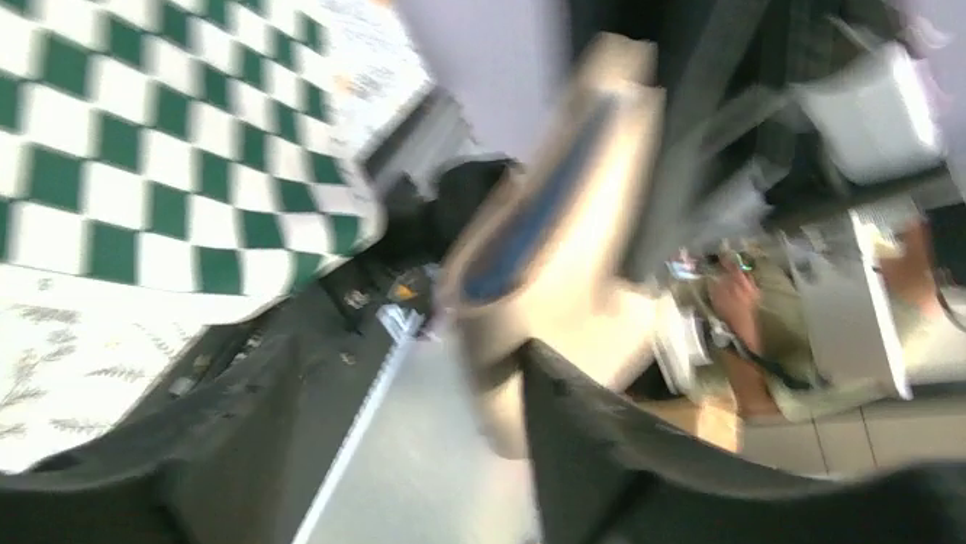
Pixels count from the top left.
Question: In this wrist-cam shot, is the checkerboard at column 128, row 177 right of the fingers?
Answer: no

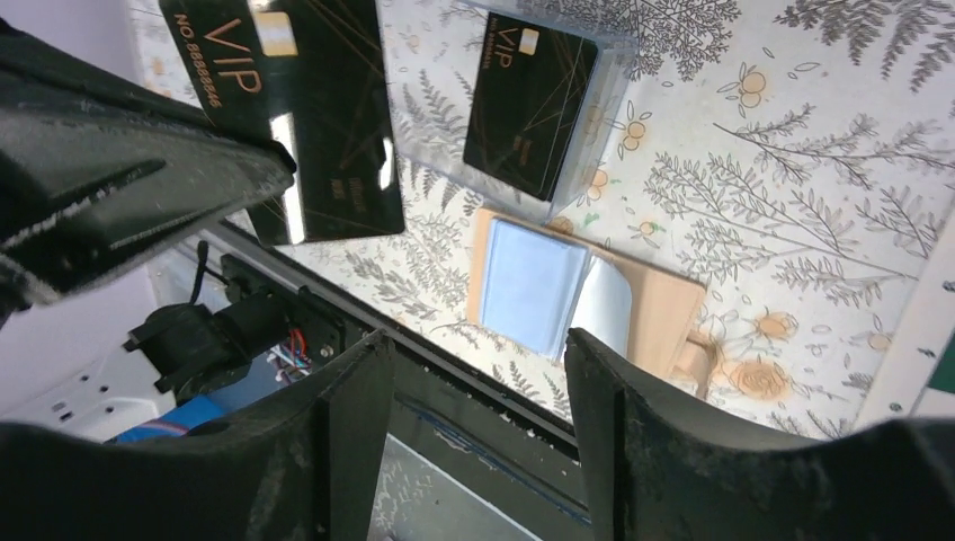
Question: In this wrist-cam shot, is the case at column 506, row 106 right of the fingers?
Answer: yes

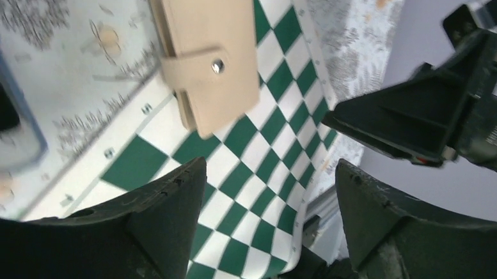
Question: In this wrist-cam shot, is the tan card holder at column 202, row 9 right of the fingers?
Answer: no

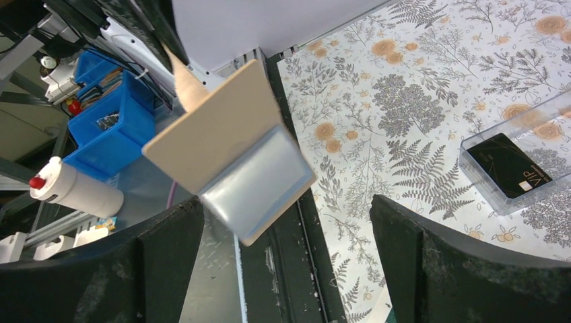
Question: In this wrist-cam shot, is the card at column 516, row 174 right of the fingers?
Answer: yes

